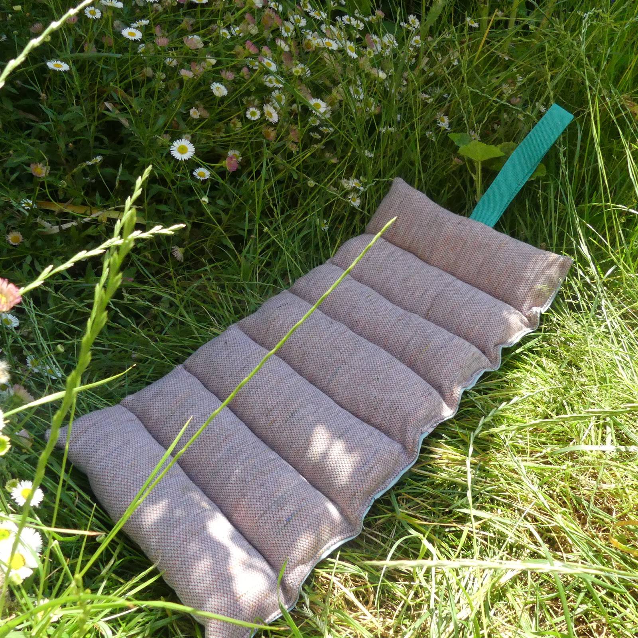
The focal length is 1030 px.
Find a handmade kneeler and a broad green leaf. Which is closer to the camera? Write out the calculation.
Handmade kneeler: pixel (315, 406), depth ≈ 82.7 cm
Broad green leaf: pixel (480, 151), depth ≈ 103.7 cm
Comparison: 82.7 < 103.7
Closer: handmade kneeler
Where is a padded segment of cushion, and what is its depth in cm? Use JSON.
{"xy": [242, 475], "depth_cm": 77.8}
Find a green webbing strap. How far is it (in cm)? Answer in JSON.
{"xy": [520, 165], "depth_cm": 101.5}
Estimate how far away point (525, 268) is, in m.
0.917
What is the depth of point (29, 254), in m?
0.925
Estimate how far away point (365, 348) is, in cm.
86.6
